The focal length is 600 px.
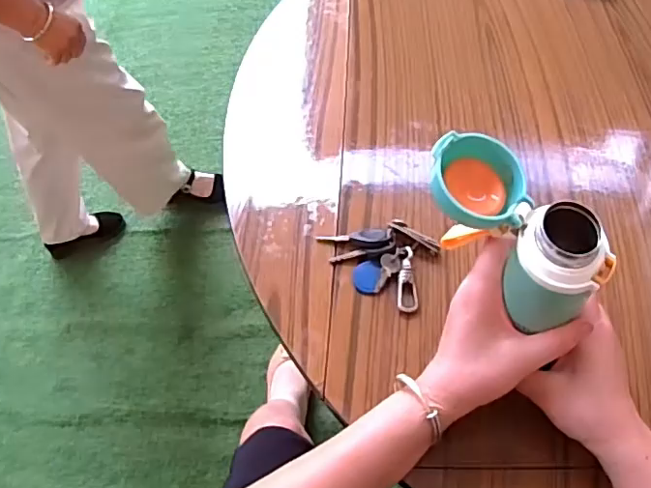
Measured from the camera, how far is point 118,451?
1131mm

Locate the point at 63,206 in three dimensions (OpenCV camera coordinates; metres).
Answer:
(-0.603, -0.088, 1.277)

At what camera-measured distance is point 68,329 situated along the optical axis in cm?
129.2

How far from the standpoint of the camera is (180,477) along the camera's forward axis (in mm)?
1139

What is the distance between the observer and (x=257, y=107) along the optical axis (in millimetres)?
664

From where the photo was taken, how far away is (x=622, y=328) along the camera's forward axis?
1.648 ft

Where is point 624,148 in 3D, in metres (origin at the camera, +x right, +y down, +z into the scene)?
(0.340, -0.107, 0.605)

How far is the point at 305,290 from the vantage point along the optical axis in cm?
53.3

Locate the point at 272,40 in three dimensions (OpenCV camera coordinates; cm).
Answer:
(-6.3, -25.9, 72.3)

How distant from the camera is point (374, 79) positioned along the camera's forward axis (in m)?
0.668

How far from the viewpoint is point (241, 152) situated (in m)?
0.630

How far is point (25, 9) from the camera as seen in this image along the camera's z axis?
0.683 m
